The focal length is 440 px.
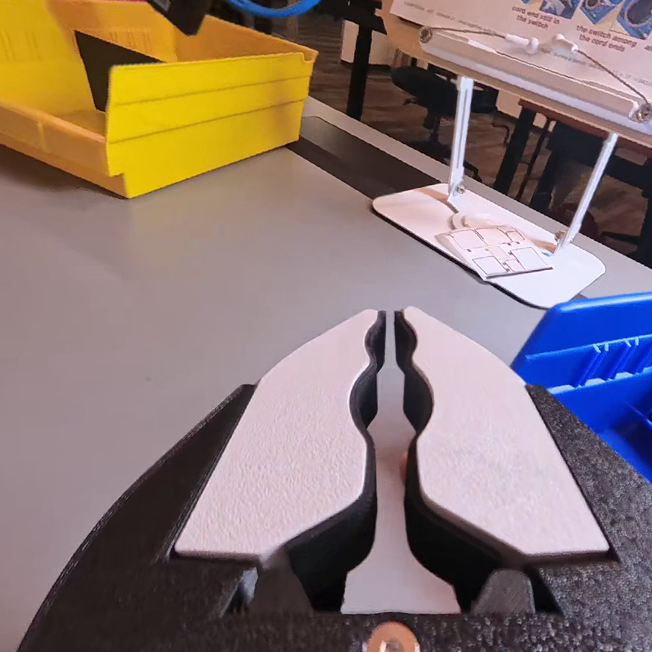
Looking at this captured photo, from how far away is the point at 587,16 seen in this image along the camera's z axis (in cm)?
30.3

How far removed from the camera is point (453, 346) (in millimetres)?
104

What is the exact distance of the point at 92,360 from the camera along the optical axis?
264mm

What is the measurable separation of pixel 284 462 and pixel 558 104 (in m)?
0.363

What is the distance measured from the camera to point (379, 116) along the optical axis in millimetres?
3661

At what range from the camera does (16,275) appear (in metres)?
0.316

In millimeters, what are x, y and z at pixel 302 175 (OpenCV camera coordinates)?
(-18, -169, 516)

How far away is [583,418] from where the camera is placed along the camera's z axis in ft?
0.767

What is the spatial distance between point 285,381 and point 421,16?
40.6cm

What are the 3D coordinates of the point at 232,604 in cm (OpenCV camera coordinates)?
(-1.1, 3.7, 6.0)

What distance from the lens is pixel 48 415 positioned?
0.770 feet

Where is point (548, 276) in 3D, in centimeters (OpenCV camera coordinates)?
(21.8, -4.7, 40.0)

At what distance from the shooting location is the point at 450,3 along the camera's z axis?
0.365 metres

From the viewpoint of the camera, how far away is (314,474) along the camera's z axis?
7.6 cm
